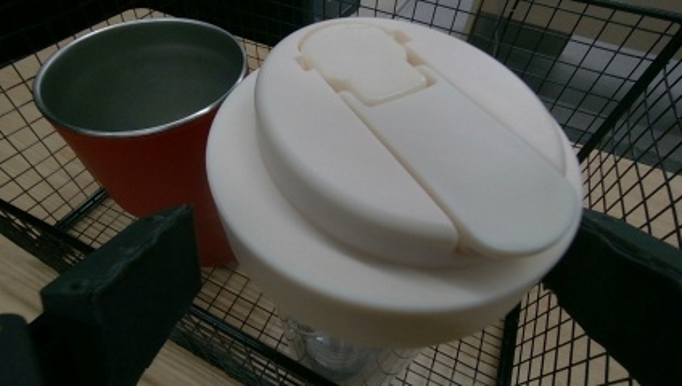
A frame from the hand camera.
How far does the camera sit from the spot at (584, 344)?
[A] 36.8 cm [B] 8.7 cm [C] 14.1 cm [D] 22.7 cm
Answer: [D]
What's the distance from my viewpoint to the spot at (258, 341)?
[A] 7.5 cm [B] 12.5 cm [C] 20.8 cm [D] 4.5 cm
Answer: [B]
What's the camera's distance to the spot at (169, 49)?
[A] 18.5 cm [B] 10.4 cm [C] 33.0 cm [D] 5.8 cm
Answer: [A]
